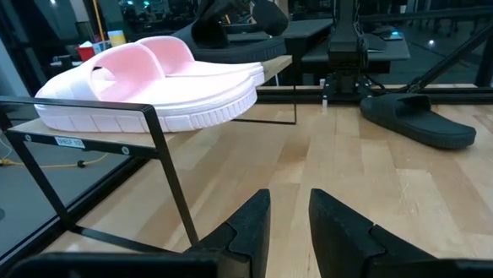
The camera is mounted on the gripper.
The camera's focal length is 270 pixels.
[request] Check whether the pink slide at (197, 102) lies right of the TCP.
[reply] no
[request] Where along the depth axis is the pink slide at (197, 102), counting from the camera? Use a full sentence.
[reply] The pink slide at (197, 102) is at a depth of 222 mm.
